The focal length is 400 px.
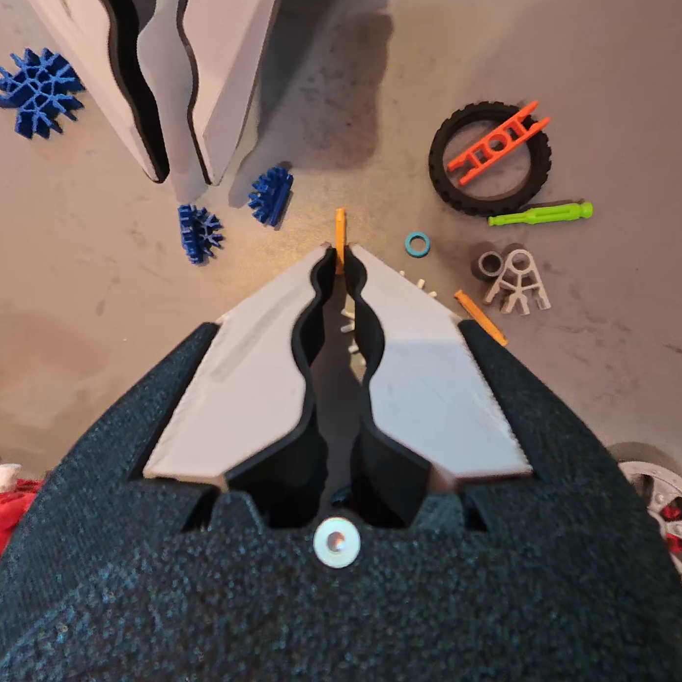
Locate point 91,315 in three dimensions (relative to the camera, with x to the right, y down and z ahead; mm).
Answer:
(-98, -11, 158)

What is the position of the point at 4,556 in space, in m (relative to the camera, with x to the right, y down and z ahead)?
(-0.046, 0.029, 0.059)

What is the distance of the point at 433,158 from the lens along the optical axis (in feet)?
0.47

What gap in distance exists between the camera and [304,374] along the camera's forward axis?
8.7cm

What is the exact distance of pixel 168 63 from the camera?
15.5cm

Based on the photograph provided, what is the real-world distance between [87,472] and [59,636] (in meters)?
0.02

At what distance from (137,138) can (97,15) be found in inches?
1.28

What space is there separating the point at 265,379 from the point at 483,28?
6.63 inches

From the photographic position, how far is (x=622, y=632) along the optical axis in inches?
1.90

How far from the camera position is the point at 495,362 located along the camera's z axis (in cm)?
8.5

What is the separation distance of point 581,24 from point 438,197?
94mm

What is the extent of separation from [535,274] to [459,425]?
0.09 meters

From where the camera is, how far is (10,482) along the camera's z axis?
0.13 metres

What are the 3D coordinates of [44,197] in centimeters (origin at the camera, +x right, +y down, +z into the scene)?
(-12.3, -6.1, 15.9)

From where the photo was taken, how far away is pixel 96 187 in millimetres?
157

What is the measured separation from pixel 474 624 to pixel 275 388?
4.8cm

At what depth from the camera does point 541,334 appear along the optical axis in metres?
0.15

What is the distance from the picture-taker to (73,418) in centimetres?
15.8
